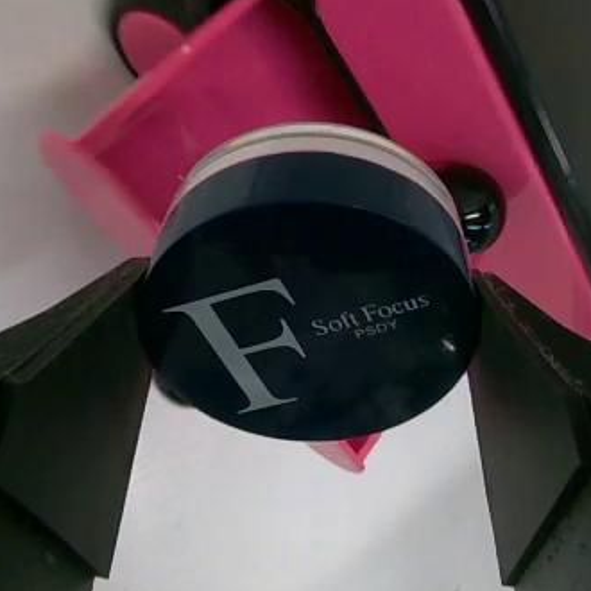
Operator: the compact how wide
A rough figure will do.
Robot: Something like 6 cm.
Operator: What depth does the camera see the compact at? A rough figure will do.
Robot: 13 cm from the camera.
